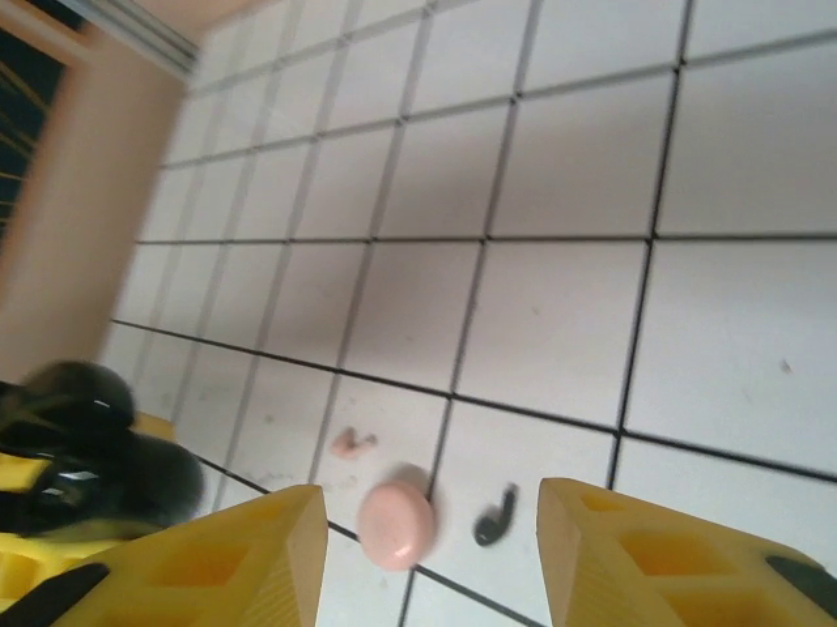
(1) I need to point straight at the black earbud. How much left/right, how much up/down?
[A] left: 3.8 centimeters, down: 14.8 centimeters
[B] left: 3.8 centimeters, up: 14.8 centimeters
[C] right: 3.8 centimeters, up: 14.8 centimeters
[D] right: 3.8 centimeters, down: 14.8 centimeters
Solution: D
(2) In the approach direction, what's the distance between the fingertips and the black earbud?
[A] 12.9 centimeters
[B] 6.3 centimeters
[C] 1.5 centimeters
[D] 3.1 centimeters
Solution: A
